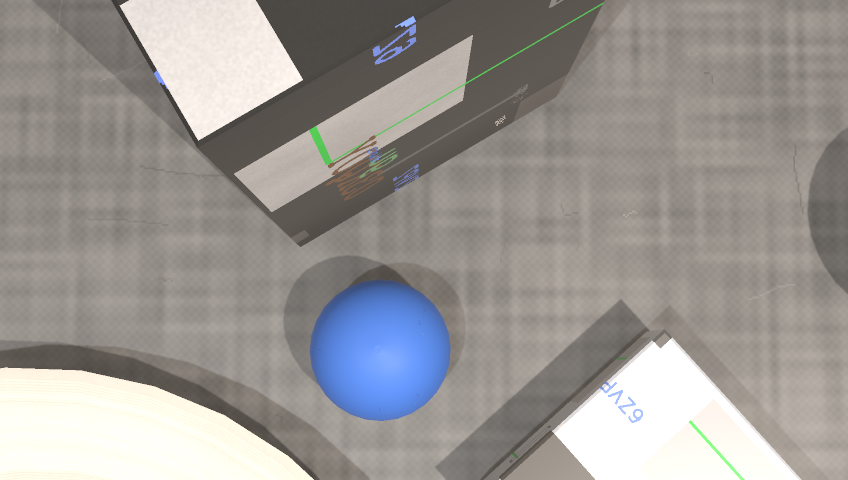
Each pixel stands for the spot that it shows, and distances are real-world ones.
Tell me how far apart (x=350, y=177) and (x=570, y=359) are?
10.2 cm

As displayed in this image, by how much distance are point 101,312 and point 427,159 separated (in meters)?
0.109

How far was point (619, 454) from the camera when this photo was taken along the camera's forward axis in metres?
0.336

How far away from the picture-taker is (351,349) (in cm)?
32.9

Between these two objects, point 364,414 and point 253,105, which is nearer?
point 253,105

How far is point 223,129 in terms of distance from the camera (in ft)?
0.656

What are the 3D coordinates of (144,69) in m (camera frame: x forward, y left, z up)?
(0.376, 0.086, 0.052)

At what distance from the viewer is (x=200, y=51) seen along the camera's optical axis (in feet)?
0.659

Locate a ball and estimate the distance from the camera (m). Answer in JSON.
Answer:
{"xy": [380, 350], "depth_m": 0.328}

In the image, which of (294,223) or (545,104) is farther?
(545,104)

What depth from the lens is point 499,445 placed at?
0.365 metres

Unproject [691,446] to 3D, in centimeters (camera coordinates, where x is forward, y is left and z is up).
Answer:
(33.6, -7.3, -5.7)

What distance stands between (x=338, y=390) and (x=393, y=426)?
0.037 meters

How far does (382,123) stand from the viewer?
0.265 metres

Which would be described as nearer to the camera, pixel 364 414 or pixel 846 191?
pixel 364 414

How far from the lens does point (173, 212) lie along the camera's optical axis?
14.62 inches

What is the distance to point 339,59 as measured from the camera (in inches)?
7.91

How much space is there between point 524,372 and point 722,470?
0.065 metres
